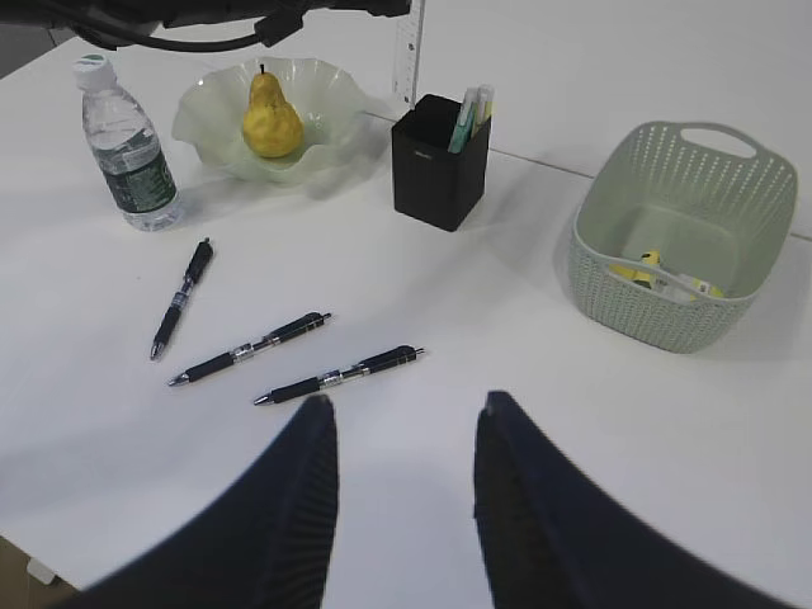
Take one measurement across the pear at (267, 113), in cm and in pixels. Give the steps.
Physical size ≈ 5.7 cm
Edge pixels: (243, 127), (287, 102)
Apparent size = sqrt((287 - 243)^2 + (127 - 102)^2) = 51 px
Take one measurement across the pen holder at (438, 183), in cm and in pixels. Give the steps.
Physical size ≈ 12.6 cm
Edge pixels: (431, 224), (444, 98)
Apparent size = sqrt((444 - 431)^2 + (224 - 98)^2) = 127 px
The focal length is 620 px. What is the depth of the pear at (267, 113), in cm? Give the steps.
Depth = focal length * physical size / apparent size = 620 * 5.7 / 51 = 69.3 cm
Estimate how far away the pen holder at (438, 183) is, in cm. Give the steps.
Depth = focal length * physical size / apparent size = 620 * 12.6 / 127 = 61.5 cm
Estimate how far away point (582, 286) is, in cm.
53.6
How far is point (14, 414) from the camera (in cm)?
51.6
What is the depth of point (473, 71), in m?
0.847
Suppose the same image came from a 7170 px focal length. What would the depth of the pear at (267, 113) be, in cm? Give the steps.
Depth = focal length * physical size / apparent size = 7170 * 5.7 / 51 = 801.4 cm
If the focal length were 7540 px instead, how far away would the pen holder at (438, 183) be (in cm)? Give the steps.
Depth = focal length * physical size / apparent size = 7540 * 12.6 / 127 = 748.1 cm
